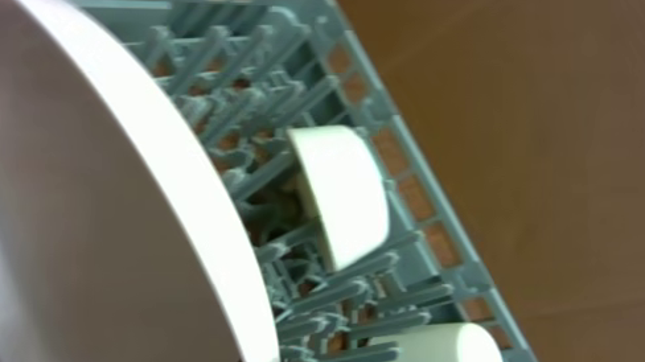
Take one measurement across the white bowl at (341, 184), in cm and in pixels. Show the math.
Actual size ≈ 9.7 cm
Opposite edges: (321, 127), (364, 255)
Size in the image = √((364 − 321)² + (255 − 127)²) = 135 px
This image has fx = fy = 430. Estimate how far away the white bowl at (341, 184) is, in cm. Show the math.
Distance = focal length × actual size ÷ size in the image = 430 × 9.7 ÷ 135 = 30.9 cm
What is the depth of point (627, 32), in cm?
37.1
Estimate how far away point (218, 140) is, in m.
0.362
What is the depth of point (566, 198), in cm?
46.4
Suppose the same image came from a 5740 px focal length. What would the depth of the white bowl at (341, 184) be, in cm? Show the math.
Distance = focal length × actual size ÷ size in the image = 5740 × 9.7 ÷ 135 = 412.4 cm
